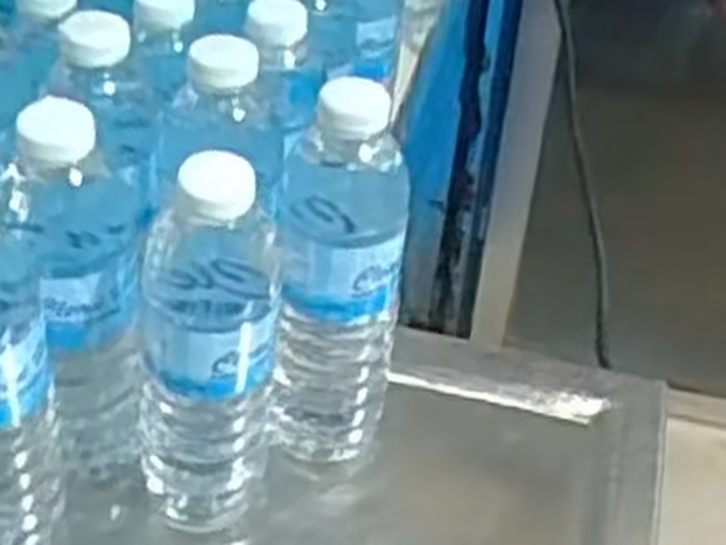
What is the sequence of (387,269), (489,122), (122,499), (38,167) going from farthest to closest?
(489,122) > (122,499) > (387,269) > (38,167)

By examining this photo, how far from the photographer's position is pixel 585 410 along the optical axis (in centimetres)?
71.2

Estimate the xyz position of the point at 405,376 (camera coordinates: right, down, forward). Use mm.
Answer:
(24, 58, 725)

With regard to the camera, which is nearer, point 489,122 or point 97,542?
point 97,542

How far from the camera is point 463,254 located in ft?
6.457

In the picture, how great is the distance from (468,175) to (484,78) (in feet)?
0.646

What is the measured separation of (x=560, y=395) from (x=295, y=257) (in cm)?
20.7

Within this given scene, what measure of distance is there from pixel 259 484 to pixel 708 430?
1.304 meters

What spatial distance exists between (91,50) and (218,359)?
0.498 feet

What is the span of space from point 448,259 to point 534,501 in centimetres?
128.6

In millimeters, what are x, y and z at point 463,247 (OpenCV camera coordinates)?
(152, -37, 1961)

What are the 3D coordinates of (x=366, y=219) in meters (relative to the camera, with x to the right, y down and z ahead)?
(0.002, -0.026, 0.641)

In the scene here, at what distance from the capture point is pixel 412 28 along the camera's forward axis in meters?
1.048

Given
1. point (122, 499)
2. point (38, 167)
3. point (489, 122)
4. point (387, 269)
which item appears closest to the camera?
point (38, 167)

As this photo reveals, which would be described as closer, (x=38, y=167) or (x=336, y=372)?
(x=38, y=167)

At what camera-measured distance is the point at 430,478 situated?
690 mm

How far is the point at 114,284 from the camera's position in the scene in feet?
1.880

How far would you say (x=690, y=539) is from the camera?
5.977 ft

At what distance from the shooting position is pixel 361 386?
0.641 m

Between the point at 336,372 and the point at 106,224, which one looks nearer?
the point at 106,224

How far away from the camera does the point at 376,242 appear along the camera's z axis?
1.940 feet

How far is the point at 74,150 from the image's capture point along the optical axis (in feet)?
1.763

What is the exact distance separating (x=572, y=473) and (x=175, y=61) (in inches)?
12.21
